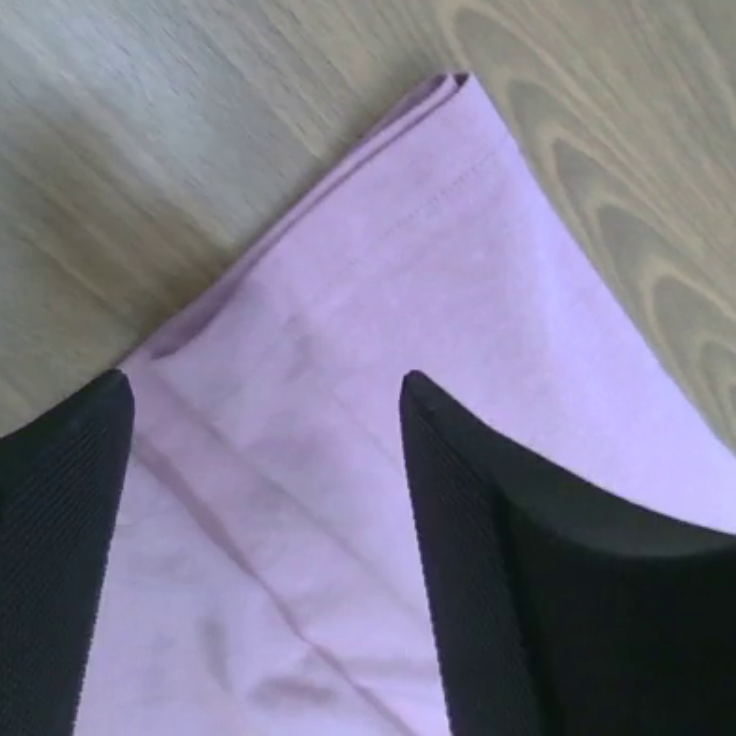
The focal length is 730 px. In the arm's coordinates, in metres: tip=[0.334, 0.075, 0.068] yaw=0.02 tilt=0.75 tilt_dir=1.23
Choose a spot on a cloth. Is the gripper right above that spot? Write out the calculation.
Cloth: at (264, 609)
Spot straight below the gripper: (208, 331)
Offset right in the picture ≈ 0.015 m
Offset up in the picture ≈ -0.089 m
Picture right, in the arm's axes = (cos(yaw), sin(yaw)) = (cos(0.02), sin(0.02)) = (1.000, 0.020)
Picture up, in the arm's axes = (-sin(yaw), cos(yaw)) = (-0.020, 1.000)
Move = offset right · picture right + offset up · picture up = 0.015 · (1.000, 0.020) + (-0.089) · (-0.020, 1.000) = (0.017, -0.089) m
Goal = tip + move = (0.334, 0.075) + (0.017, -0.089) = (0.351, -0.014) m
Length of the move = √(0.017² + (-0.089)²) = 0.091 m
Lined up (within 0.02 m)? 0.091 ≥ 0.02, so no
